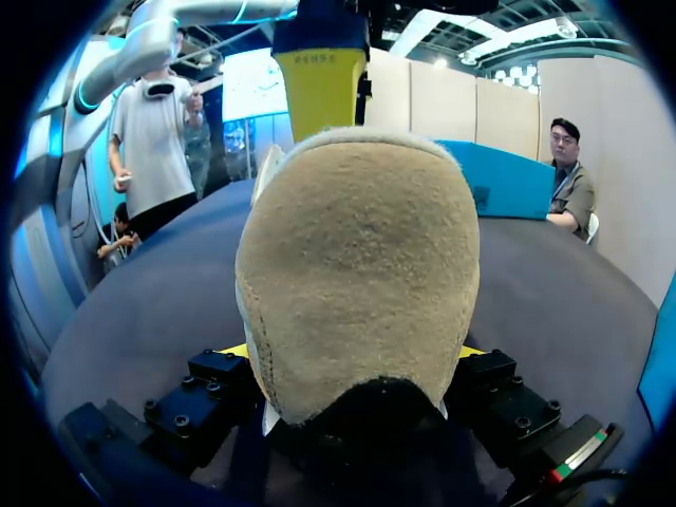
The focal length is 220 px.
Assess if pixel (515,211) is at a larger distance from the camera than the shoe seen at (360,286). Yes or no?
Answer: Yes
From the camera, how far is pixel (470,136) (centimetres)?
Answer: 196.0cm
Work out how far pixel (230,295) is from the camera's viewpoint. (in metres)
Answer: 0.183m
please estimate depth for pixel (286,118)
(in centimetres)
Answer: 162.8cm
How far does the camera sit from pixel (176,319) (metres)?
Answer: 0.148m
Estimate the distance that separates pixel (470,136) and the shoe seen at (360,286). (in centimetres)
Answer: 270.1cm
